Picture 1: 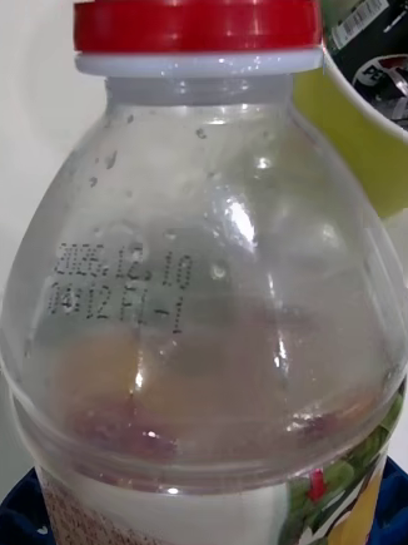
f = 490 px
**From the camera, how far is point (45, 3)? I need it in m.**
Roughly 0.514 m

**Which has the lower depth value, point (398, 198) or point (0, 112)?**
Point (398, 198)

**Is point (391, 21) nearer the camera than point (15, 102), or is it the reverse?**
Point (391, 21)

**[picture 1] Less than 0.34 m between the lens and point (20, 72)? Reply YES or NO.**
NO

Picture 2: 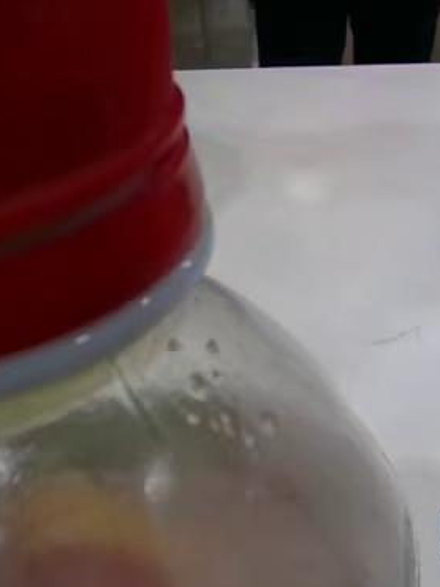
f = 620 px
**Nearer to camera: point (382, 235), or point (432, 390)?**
Point (432, 390)

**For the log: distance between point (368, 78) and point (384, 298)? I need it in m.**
Roughly 0.396 m

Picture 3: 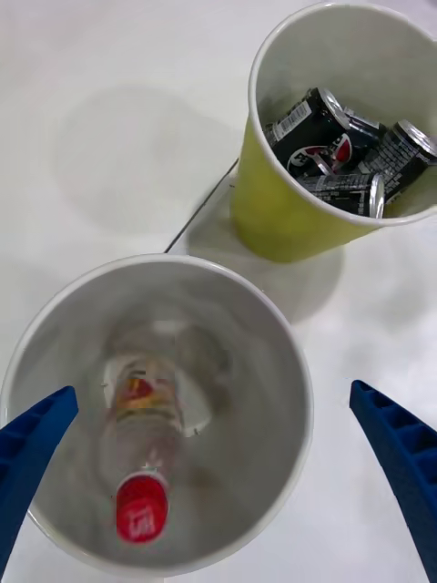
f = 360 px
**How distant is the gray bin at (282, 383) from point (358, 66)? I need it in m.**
Roughly 0.320 m

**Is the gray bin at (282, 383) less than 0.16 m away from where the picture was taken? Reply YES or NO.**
NO

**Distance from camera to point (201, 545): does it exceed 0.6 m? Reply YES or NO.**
NO

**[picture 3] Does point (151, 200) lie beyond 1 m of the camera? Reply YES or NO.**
NO

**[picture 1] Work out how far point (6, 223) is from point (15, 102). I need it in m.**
Roughly 0.123 m

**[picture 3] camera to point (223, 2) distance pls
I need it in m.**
Roughly 0.570 m

